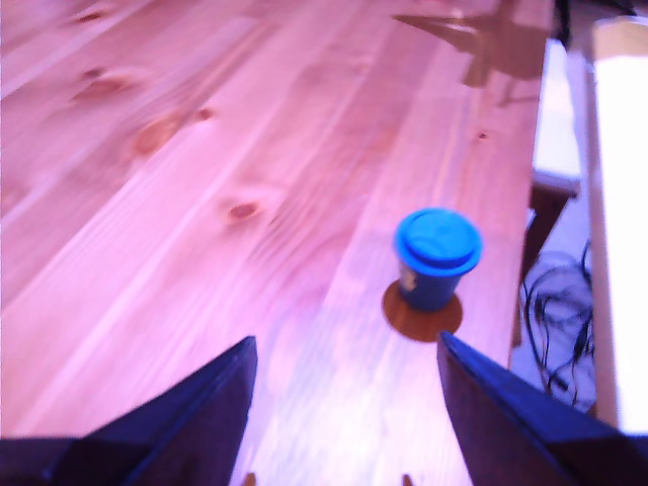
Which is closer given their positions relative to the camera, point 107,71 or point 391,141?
point 391,141

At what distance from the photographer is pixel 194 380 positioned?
0.10 m

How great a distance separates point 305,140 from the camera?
302 millimetres

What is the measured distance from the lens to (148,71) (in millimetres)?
356

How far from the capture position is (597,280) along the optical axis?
228 millimetres

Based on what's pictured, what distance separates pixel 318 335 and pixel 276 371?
0.96 inches

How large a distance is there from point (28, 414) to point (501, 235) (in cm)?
23.3

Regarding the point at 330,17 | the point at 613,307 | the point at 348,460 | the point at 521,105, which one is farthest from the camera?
the point at 330,17

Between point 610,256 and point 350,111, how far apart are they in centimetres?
18.4

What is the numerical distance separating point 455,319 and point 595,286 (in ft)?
0.25

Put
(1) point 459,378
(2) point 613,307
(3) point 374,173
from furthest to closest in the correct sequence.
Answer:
(3) point 374,173 > (2) point 613,307 > (1) point 459,378

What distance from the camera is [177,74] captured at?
35.3 cm

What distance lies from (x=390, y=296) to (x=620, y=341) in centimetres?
9.8

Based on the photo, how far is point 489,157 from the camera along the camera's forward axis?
29.1 centimetres

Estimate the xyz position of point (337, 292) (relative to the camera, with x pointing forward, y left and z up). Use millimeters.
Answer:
(223, -7, -24)

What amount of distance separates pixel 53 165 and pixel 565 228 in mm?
1196

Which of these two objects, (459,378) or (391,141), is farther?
(391,141)

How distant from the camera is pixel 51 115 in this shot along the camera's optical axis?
316 millimetres

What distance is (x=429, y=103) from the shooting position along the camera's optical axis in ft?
1.08

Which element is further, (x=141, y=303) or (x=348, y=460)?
(x=141, y=303)

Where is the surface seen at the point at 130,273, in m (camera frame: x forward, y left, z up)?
(0.229, 0.095, -0.015)

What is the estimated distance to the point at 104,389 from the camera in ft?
0.62

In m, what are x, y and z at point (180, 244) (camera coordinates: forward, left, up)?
(0.241, 0.074, -0.001)
